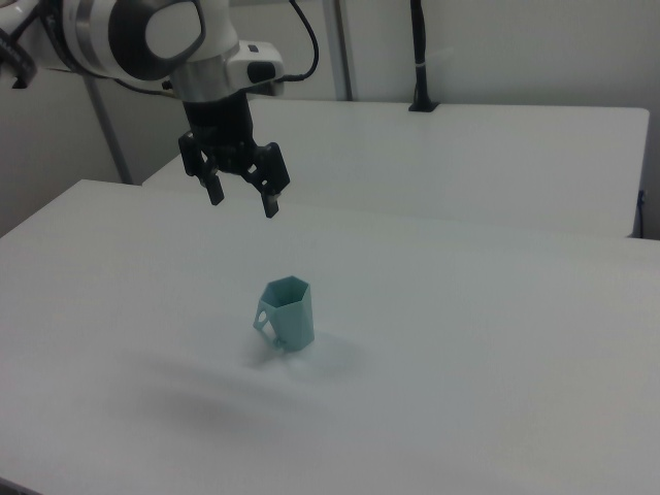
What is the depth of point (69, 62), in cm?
62.8
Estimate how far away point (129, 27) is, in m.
0.571
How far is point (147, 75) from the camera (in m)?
0.607
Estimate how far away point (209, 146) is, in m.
0.784
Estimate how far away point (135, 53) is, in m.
0.582
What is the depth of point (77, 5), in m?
0.589
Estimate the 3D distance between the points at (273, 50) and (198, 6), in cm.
13.0
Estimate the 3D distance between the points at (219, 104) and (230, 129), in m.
0.031
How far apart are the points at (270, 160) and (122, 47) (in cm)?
22.4
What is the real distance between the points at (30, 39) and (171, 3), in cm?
15.0
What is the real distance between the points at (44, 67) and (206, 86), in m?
0.164
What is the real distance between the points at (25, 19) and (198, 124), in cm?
20.3
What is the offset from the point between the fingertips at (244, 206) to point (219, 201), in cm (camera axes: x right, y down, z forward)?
-3.8, -0.8, 1.9
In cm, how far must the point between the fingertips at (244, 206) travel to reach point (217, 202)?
4.3
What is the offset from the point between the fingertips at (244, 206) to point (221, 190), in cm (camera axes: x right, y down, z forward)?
-3.5, -2.4, 1.8
